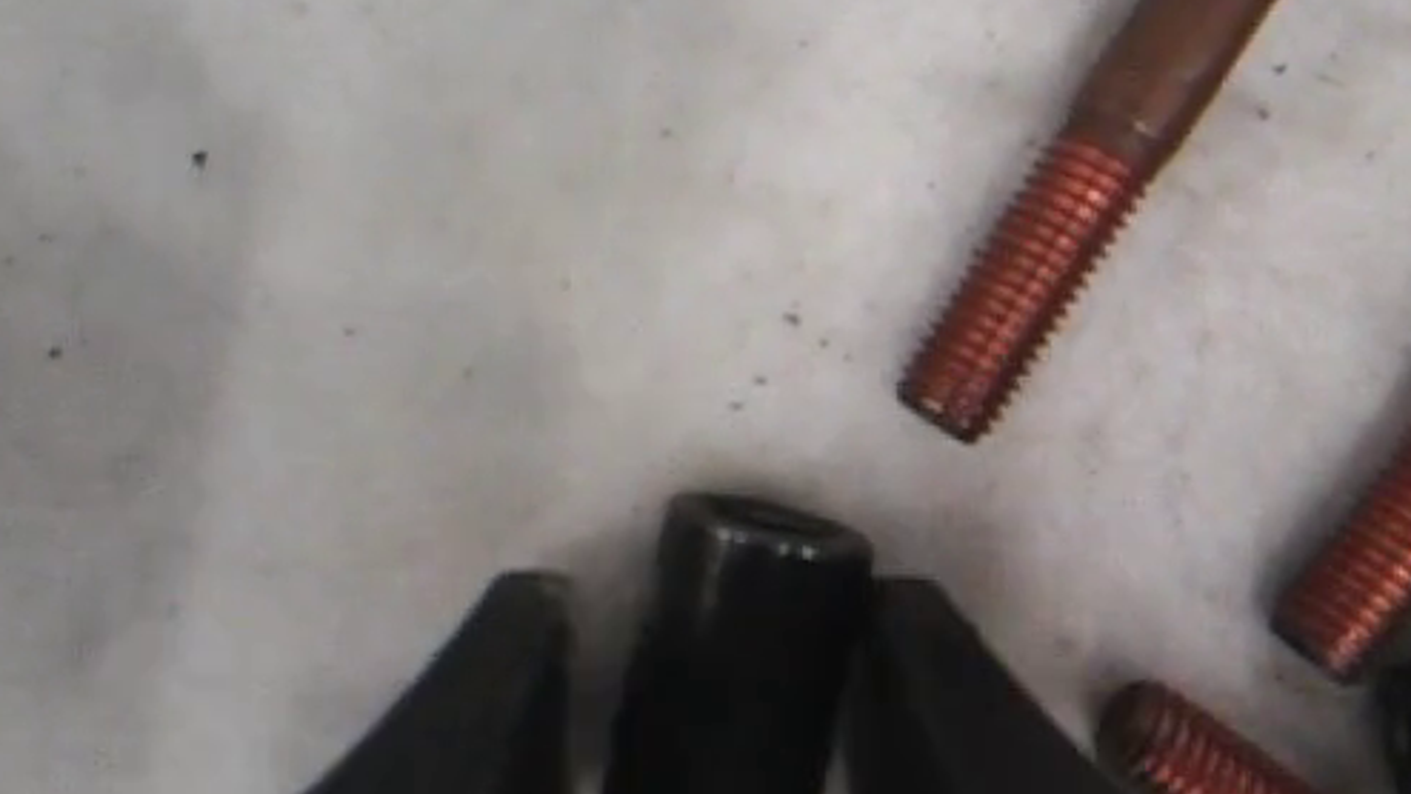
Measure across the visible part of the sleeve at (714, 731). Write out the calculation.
True span: about 1.8 cm
Edge pixels: (618, 708), (829, 759)
Span in the image = sqrt((829 - 618)^2 + (759 - 708)^2) = 217 px
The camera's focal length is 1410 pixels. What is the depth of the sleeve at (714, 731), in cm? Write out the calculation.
Depth = focal length * true span / span in the image = 1410 * 1.8 / 217 = 11.7 cm
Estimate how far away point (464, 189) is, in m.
0.125
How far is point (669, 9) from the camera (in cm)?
12.5
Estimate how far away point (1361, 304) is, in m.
0.128
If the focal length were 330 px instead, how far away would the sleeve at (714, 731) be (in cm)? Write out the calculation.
Depth = focal length * true span / span in the image = 330 * 1.8 / 217 = 2.7 cm
